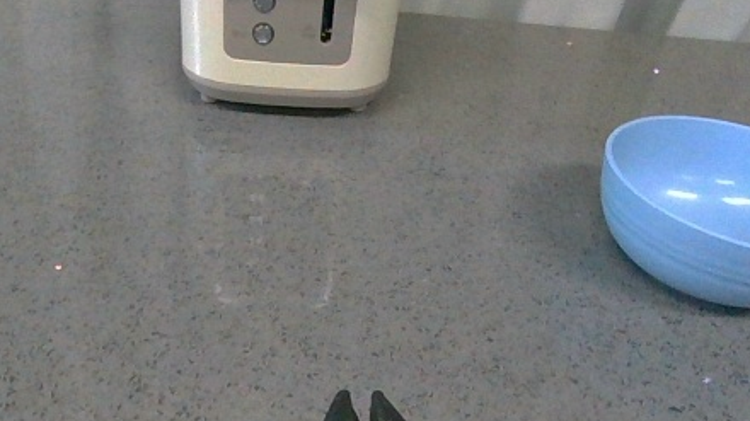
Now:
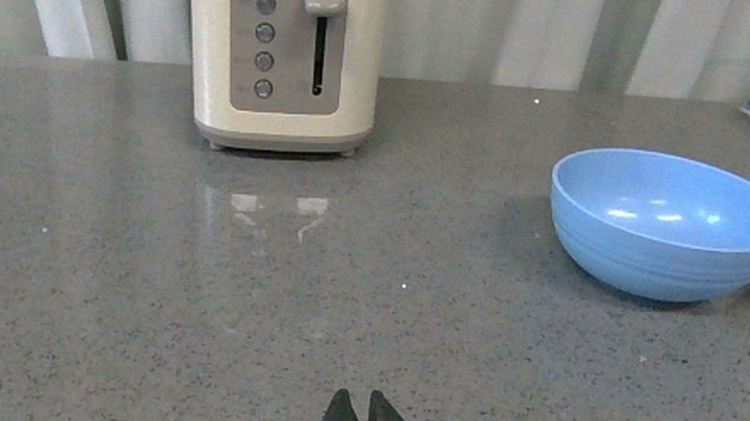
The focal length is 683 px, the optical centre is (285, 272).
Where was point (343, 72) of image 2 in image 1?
[357, 14]
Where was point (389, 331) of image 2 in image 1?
[410, 342]
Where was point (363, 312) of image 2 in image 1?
[380, 317]
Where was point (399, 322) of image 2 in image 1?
[422, 331]
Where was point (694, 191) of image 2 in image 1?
out of view
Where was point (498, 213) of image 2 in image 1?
[532, 186]
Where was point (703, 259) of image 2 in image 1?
out of view
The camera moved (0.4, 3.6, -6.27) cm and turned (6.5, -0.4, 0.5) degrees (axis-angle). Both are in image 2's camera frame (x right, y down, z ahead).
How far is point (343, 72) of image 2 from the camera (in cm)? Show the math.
In image 1: (357, 14)
Lens distortion: small
With the camera's turn undone = (357, 14) rotated by (-6.5, 0.4, -0.5) degrees = (357, 98)
Shift in y = 98 - 72 = 26 px
Pixels from centre = 98 - 272 = -174 px
Depth = (focal length * move down - pixels from centre * move ahead) / shift = (683 * 3.6 - (-174) * (-6.27)) / 26 = (2458.8 - 1090.98) / 26 = 1367.82 / 26 = 52.6 cm
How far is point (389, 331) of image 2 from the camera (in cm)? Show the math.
In image 1: (410, 342)
Lens distortion: small
With the camera's turn undone = (410, 342) rotated by (-6.5, 0.4, -0.5) degrees = (418, 421)
Shift in y = 421 - 331 = 90 px
Pixels from centre = 421 - 272 = 149 px
Depth = (focal length * move down - pixels from centre * move ahead) / shift = (683 * 3.6 - 149 * (-6.27)) / 90 = (2458.8 - (-934.23)) / 90 = 3393.03 / 90 = 37.7 cm
